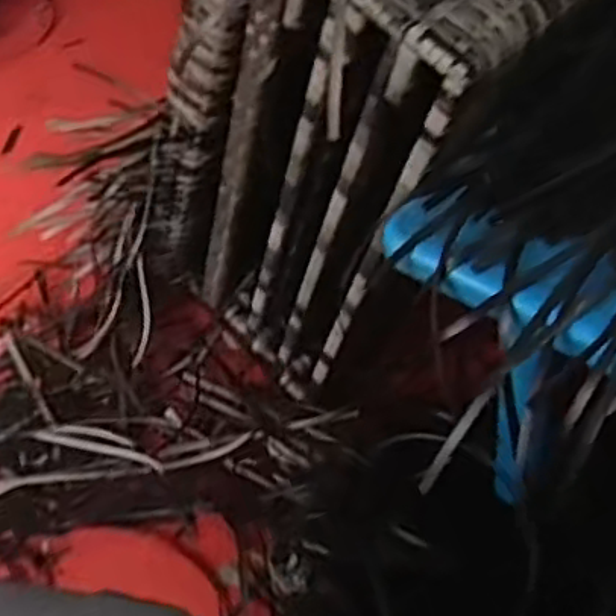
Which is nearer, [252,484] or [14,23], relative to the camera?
[252,484]

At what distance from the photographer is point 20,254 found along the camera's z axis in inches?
58.92

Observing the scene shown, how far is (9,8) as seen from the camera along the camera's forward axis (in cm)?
203.9

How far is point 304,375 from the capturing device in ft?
4.028

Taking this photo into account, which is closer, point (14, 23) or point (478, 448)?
point (478, 448)

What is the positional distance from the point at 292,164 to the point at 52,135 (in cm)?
92.6

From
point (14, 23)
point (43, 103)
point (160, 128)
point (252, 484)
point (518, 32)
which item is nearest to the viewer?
point (518, 32)

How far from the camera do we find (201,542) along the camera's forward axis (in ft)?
3.639

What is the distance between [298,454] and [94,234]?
40.2 cm

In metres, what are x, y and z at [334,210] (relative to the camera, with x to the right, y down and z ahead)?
(0.029, -0.104, 0.912)

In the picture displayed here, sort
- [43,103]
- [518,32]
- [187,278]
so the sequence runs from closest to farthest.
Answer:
[518,32]
[187,278]
[43,103]

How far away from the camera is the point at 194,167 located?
3.553 feet

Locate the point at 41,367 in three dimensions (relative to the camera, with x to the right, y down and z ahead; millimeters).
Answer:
(-371, 82, 1298)

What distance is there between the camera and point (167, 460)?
118.1 centimetres

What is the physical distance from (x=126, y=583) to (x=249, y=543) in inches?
6.07

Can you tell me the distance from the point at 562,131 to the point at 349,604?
554mm

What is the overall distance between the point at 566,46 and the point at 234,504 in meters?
0.687

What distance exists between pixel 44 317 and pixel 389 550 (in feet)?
2.235

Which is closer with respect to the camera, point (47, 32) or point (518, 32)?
point (518, 32)

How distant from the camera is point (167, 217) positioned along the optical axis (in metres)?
1.195

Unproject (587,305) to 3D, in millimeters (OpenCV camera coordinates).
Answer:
(216, -1, 649)

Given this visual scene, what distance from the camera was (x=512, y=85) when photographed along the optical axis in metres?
0.798

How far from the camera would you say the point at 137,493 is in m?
1.160
